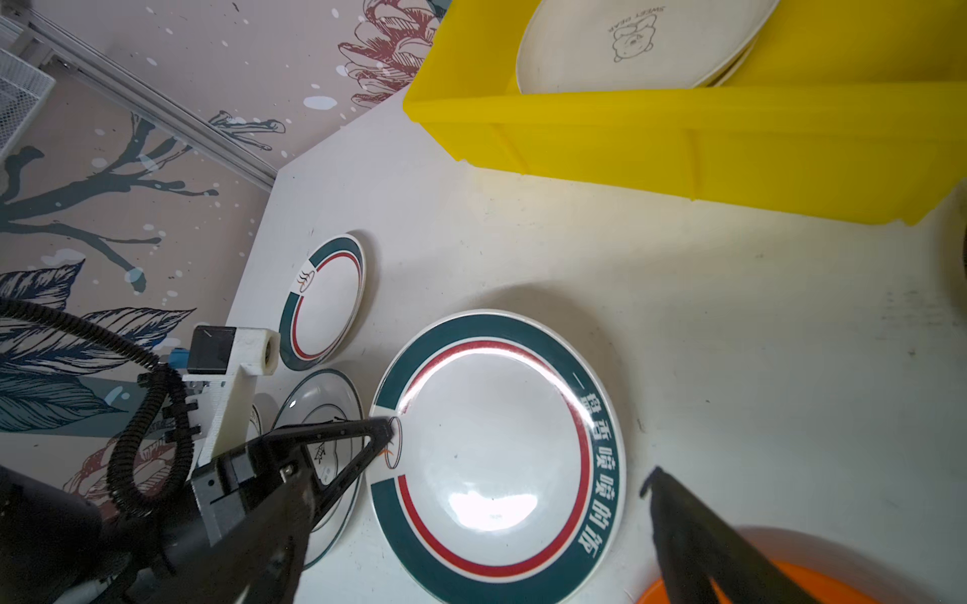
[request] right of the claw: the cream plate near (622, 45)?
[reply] yes
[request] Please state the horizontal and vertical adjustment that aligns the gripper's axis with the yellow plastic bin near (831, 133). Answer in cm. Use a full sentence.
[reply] The in-plane displacement from the gripper axis to the yellow plastic bin near (831, 133) amounts to 14.4 cm to the right and 8.1 cm up.
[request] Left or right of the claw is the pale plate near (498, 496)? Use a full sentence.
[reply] Aligning the TCP with the pale plate near (498, 496) requires a shift to the right.
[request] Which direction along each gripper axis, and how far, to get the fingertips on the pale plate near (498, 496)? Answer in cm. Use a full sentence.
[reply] Measured from the fingertips in the gripper's frame, the pale plate near (498, 496) lies 1.3 cm to the right, 13.1 cm down and 8.8 cm forward.
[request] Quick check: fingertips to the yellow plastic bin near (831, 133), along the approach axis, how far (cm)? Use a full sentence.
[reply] Only counting the approach direction, the yellow plastic bin near (831, 133) is forward of the fingertip plane by 8.8 cm.
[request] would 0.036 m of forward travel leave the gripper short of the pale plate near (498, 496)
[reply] yes
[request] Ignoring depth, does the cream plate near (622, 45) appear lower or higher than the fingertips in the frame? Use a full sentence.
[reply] The cream plate near (622, 45) is higher in the frame.
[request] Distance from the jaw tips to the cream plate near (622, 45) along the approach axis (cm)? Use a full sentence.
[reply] Measured along the approach axis, the fingertips are short of the cream plate near (622, 45) by 28.3 cm.
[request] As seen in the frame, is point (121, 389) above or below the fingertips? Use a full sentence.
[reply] In the frame, point (121, 389) is above the fingertips.
